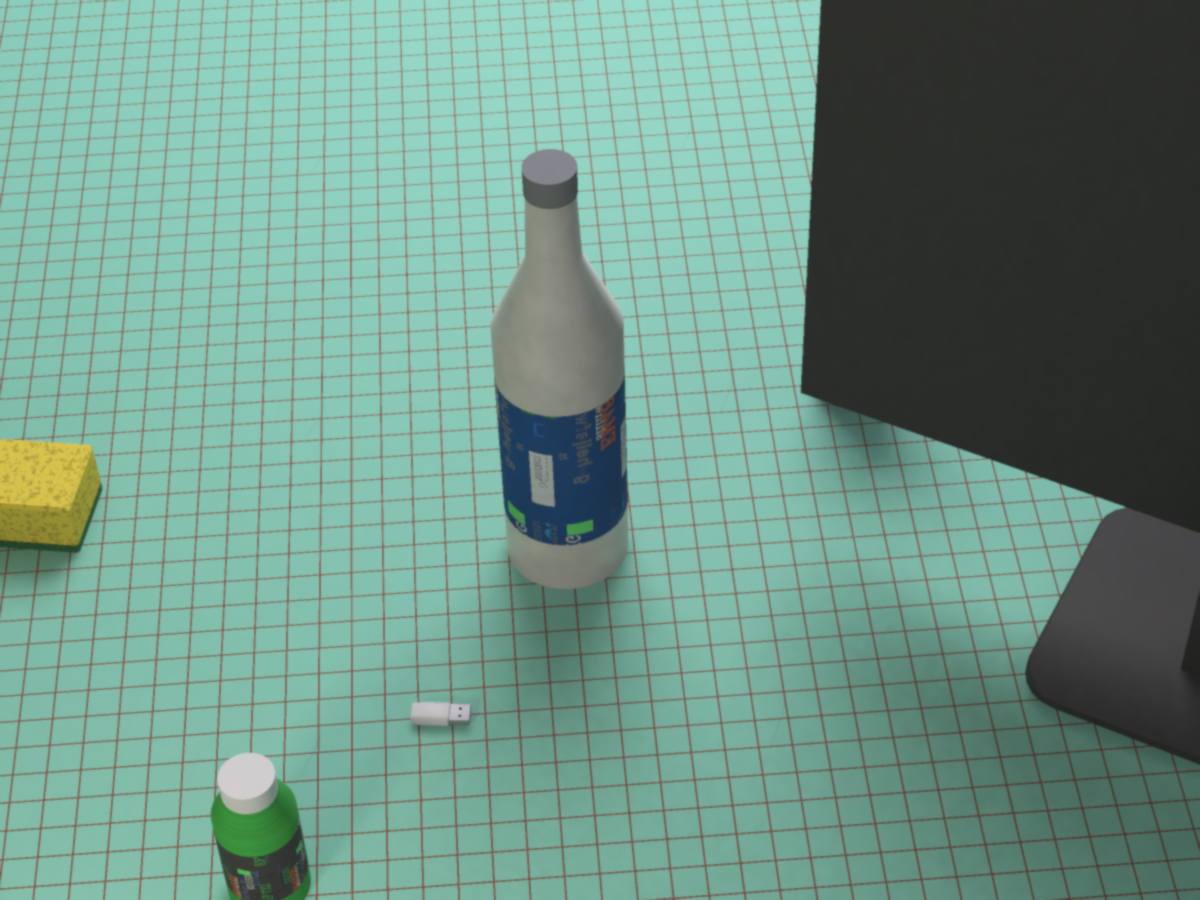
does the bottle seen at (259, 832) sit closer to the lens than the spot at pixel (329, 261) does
Yes.
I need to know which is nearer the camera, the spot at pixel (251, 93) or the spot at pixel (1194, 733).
spot at pixel (1194, 733)
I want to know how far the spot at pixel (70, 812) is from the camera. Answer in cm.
136
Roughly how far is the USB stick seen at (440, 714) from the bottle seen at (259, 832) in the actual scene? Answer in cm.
17
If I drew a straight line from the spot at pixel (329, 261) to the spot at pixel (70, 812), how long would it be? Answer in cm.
48
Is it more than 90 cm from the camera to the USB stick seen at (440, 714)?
Yes.
